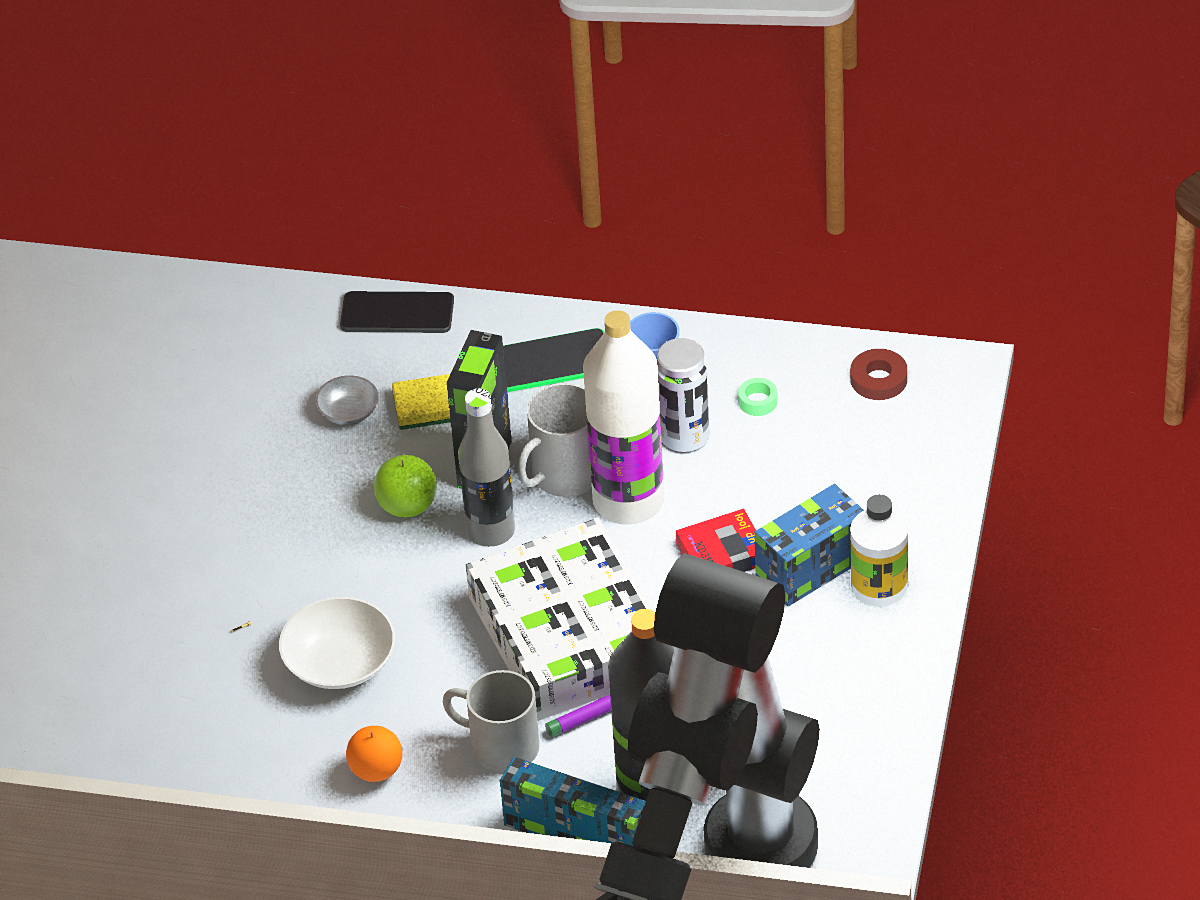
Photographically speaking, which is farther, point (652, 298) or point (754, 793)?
point (652, 298)

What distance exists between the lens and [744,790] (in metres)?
4.902

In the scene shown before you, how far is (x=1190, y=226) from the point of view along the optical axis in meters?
6.253

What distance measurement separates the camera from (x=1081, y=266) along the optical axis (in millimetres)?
6789

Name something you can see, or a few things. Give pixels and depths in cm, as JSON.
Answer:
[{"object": "marker", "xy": [578, 716], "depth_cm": 515.2}, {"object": "box", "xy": [807, 543], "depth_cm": 523.1}]

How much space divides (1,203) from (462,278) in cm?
76.3

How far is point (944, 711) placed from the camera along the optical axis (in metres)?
5.153

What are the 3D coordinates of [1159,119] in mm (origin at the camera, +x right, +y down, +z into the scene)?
(886, -524, 7004)

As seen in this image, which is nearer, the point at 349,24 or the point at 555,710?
the point at 555,710

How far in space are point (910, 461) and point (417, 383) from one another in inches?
24.56

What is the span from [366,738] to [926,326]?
1.872 meters

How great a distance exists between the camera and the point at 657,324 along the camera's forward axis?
18.068 ft

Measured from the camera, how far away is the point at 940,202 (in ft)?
22.636

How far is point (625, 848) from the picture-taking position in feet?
15.284

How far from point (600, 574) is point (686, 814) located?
0.631 metres

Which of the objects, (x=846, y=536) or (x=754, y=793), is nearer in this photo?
(x=754, y=793)

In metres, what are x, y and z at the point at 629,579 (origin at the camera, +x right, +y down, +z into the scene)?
(0.035, 0.153, 5.233)

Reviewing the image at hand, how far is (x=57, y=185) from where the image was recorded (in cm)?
702.2
